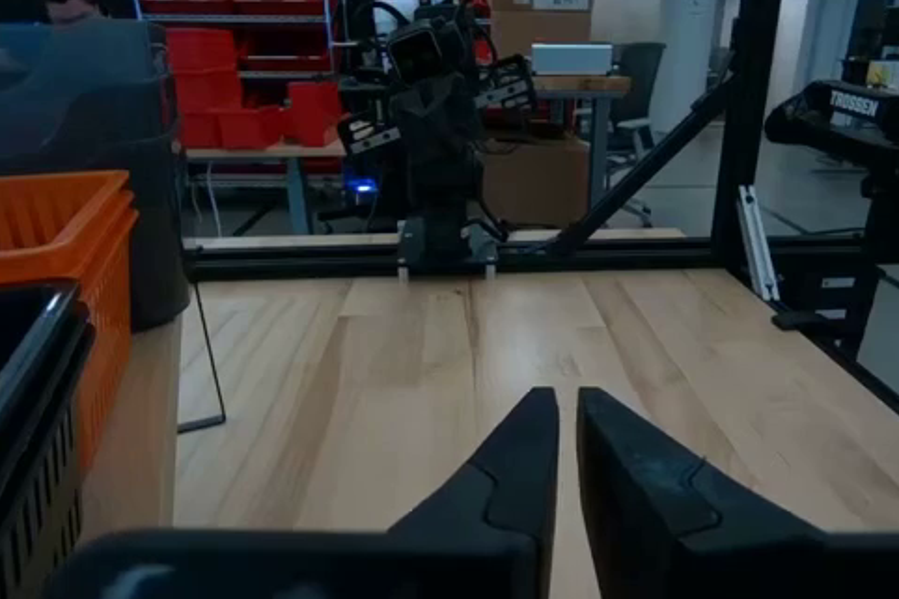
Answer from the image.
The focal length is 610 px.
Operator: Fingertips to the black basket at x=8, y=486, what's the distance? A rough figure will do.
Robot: Distance is 109 millimetres.
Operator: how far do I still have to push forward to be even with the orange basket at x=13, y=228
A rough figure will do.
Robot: About 126 millimetres.
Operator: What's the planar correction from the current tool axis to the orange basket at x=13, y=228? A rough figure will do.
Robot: Jog 202 millimetres to the left and 9 millimetres up.
